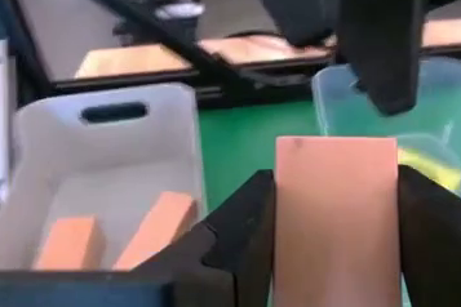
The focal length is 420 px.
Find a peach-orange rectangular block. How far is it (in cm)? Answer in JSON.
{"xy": [337, 298], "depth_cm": 9.2}
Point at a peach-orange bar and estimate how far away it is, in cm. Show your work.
Location: (72, 248)
Edge pixels: (44, 243), (103, 243)
Size in the image = 103 - 44 = 59 px
Actual size ≈ 3.9 cm
Depth = focal length · actual size / size in the image = 420 · 3.9 / 59 = 27.8 cm
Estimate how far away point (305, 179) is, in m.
0.098
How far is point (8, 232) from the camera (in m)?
0.278
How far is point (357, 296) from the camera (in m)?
0.092
